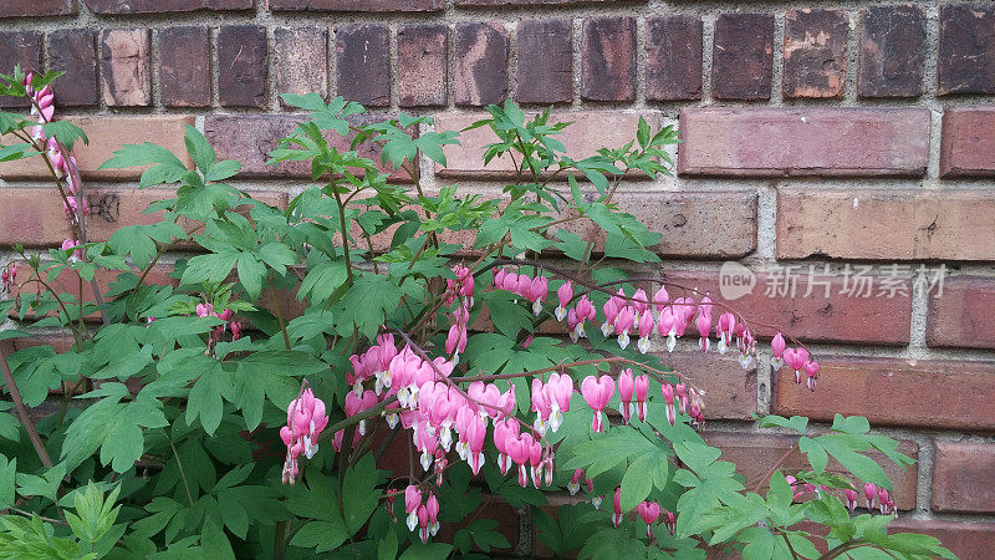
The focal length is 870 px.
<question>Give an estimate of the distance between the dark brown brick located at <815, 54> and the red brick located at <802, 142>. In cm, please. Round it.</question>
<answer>Roughly 7 centimetres.</answer>
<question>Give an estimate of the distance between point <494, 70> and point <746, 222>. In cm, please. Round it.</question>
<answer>Roughly 25 centimetres.</answer>
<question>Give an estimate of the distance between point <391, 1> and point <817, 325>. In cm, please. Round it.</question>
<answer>Roughly 46 centimetres.</answer>
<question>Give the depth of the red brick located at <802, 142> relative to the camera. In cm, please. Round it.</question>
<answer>Roughly 73 centimetres.</answer>
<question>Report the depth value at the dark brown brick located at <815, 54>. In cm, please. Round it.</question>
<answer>Roughly 72 centimetres.</answer>
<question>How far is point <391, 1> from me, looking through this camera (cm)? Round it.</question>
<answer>Roughly 76 centimetres.</answer>
